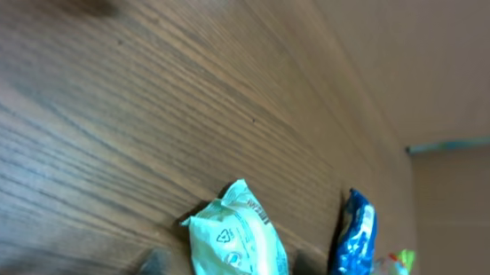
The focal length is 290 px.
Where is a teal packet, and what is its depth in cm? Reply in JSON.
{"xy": [239, 256], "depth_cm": 19.1}
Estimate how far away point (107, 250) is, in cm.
16.7
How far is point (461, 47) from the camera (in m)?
0.496
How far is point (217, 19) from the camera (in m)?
0.277
